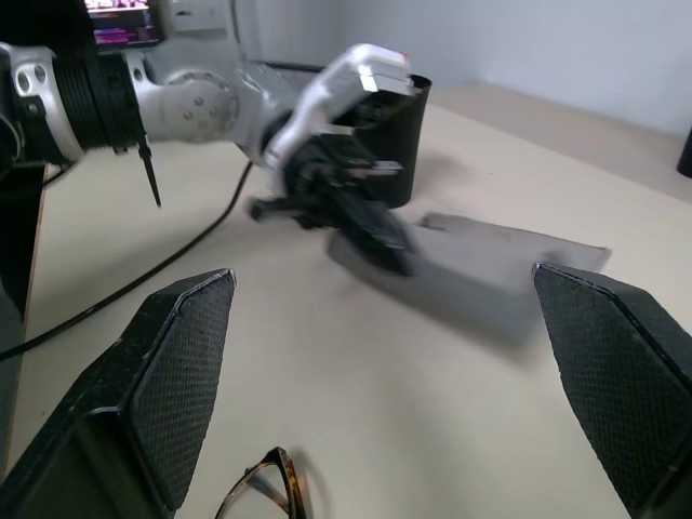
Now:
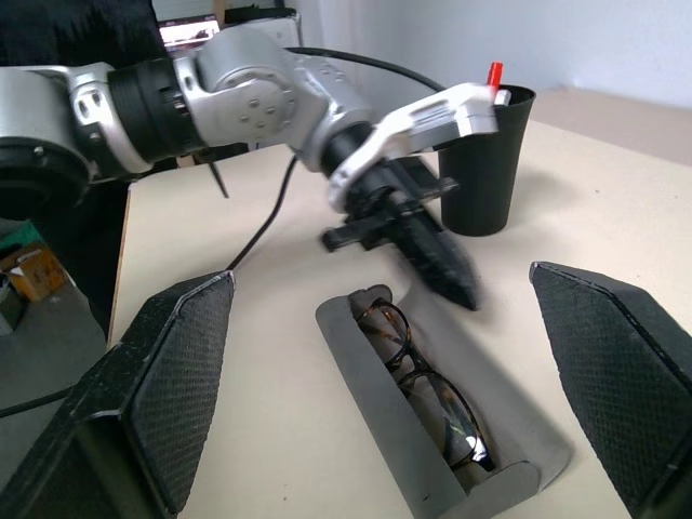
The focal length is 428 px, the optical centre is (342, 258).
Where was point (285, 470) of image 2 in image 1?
hidden
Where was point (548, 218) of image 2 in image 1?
[451, 194]
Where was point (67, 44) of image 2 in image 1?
out of view
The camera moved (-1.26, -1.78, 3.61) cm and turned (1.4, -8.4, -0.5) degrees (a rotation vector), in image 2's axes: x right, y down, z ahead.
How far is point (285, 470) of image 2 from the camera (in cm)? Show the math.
Same point in image 1: hidden, so can't triangulate
Estimated depth ≈ 21.4 cm
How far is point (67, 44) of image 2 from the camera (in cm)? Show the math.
Same point in image 1: out of view, so can't triangulate
Estimated depth ≈ 64.5 cm
